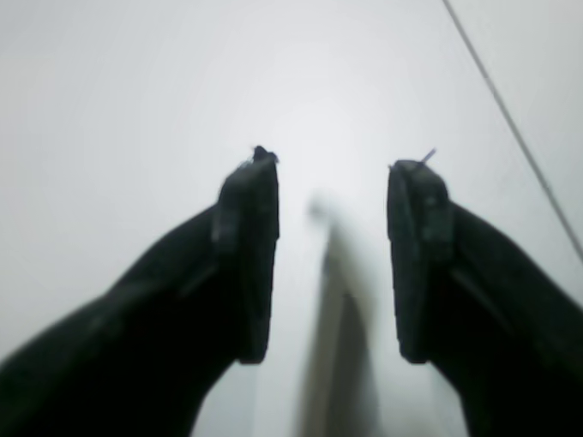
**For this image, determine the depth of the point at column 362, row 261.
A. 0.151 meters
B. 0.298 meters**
A

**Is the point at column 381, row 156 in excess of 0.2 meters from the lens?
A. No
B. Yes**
A

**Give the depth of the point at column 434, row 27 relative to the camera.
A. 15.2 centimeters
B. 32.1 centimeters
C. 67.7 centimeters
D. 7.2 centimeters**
A

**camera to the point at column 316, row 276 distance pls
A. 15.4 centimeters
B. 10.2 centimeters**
A

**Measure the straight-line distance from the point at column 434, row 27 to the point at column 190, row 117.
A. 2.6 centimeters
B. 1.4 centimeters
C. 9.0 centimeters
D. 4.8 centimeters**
C

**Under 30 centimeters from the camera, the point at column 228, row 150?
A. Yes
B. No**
A

